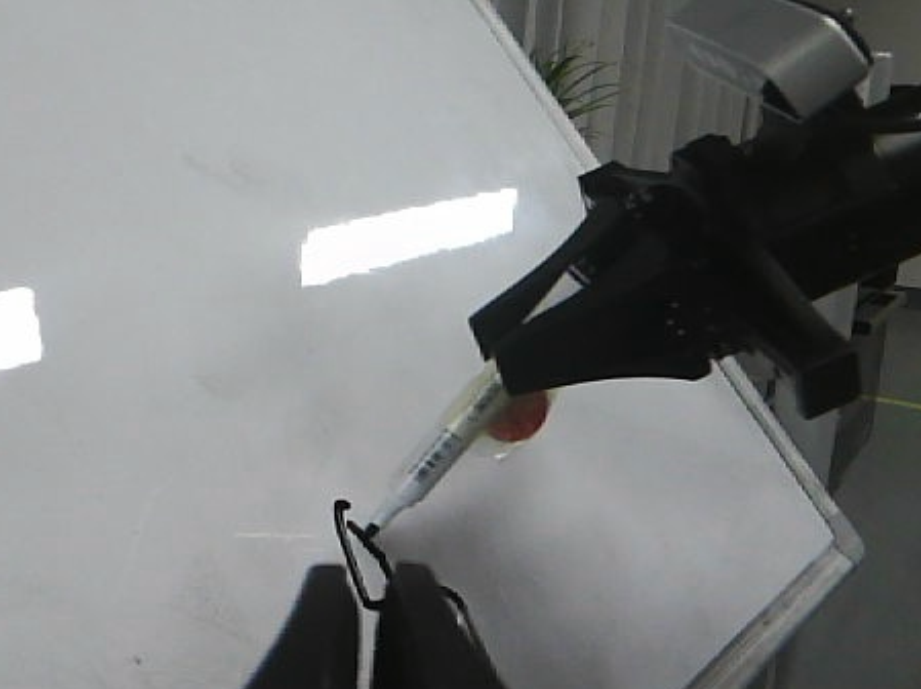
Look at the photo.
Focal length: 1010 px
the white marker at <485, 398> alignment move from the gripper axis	Right: 4.6 cm and down: 7.7 cm
